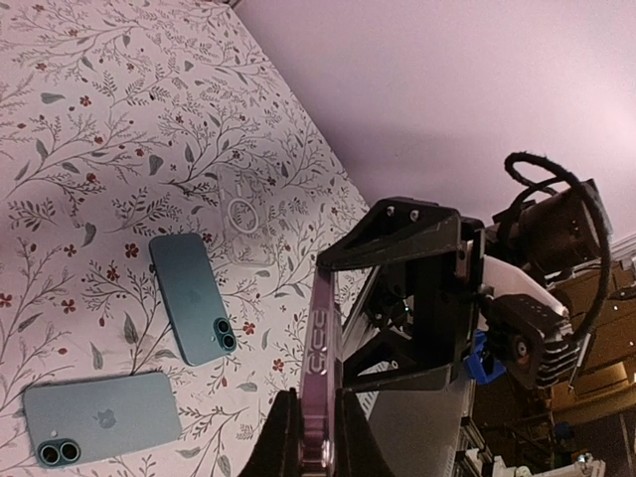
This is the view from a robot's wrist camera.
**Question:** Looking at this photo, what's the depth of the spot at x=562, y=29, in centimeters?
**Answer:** From where the picture was taken, the spot at x=562, y=29 is about 47.9 cm away.

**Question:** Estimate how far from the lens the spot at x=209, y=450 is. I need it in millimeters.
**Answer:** Looking through the camera, the spot at x=209, y=450 is about 291 mm away.

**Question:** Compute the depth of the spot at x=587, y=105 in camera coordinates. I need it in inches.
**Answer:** In camera coordinates, the spot at x=587, y=105 has a depth of 20.6 in.

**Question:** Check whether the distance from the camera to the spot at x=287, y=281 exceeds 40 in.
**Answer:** nope

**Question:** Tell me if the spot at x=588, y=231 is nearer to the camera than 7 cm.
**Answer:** nope

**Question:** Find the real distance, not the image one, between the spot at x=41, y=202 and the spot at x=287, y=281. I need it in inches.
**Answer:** The straight-line distance between the spot at x=41, y=202 and the spot at x=287, y=281 is 13.4 in.

